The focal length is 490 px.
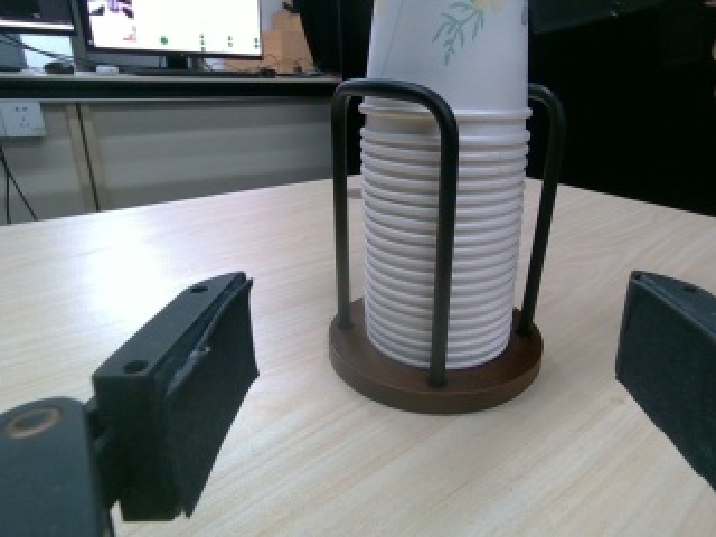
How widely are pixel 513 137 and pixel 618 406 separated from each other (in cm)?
12.7

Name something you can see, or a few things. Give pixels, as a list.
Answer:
- wire holder (435, 224)

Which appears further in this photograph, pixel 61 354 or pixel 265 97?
pixel 265 97

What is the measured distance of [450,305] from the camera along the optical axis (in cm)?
20.0

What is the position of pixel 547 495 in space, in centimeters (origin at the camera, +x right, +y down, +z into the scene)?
(6.6, 7.9, 16.4)

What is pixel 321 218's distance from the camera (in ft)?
1.525

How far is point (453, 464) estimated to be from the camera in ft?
0.585

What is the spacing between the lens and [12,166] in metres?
1.335

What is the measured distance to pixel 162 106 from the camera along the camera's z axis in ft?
4.897

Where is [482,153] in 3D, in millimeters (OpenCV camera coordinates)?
(47, -43, 179)

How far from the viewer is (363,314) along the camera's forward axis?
0.261 m

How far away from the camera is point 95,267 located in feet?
1.147

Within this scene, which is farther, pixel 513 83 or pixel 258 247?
pixel 258 247

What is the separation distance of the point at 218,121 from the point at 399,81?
5.101ft

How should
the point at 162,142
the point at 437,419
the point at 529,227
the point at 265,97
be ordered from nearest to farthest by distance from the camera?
the point at 437,419, the point at 529,227, the point at 162,142, the point at 265,97

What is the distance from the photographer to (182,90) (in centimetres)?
144.5

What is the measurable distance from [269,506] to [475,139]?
0.482ft

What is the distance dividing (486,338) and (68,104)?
1.503 meters
